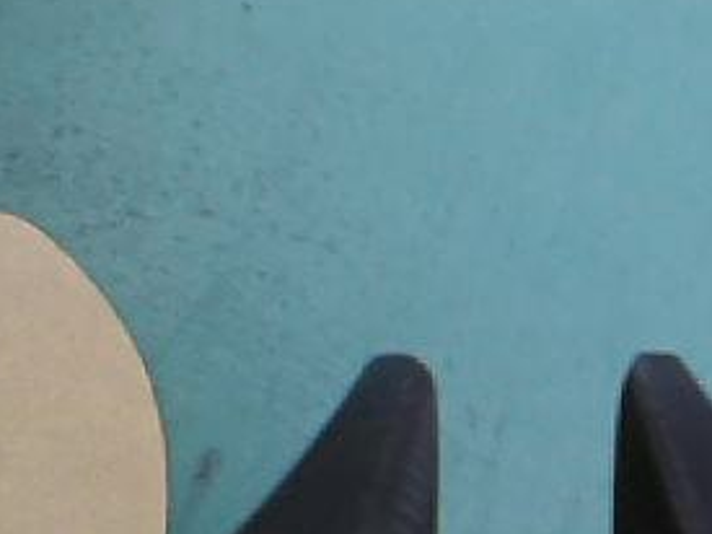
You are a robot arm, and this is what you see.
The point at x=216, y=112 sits 16.1 inches from the camera.
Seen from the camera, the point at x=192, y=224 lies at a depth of 15.9 inches.
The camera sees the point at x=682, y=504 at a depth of 3.6 inches.
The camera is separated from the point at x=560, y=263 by 16.8 inches.
